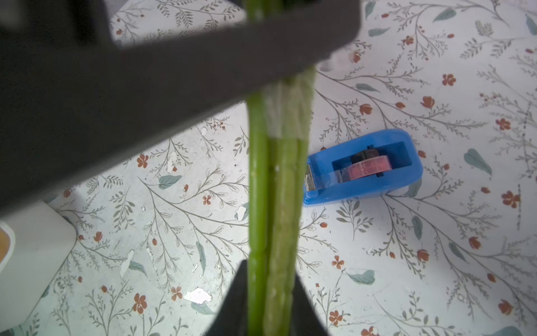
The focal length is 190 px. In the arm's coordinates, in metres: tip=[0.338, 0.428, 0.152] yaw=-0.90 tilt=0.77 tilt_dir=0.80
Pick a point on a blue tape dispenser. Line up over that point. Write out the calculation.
Blue tape dispenser: at (373, 165)
Going straight down, the gripper lands at: (267, 271)
Error right in the image ≈ 0.090 m
Error up in the image ≈ 0.072 m
Image right, in the arm's axes = (cos(yaw), sin(yaw)) = (cos(-0.90), sin(-0.90)) = (0.622, -0.783)
Image up, in the arm's axes = (-sin(yaw), cos(yaw)) = (0.783, 0.622)
Move = error right · image right + error up · image up = 0.090 · (0.622, -0.783) + 0.072 · (0.783, 0.622) = (0.112, -0.026) m
Goal = tip + move = (0.338, 0.428) + (0.112, -0.026) = (0.450, 0.402) m
Length of the move = √(0.112² + (-0.026)²) = 0.115 m
Lined up before moving (within 0.02 m)? 0.115 ≥ 0.02, so no
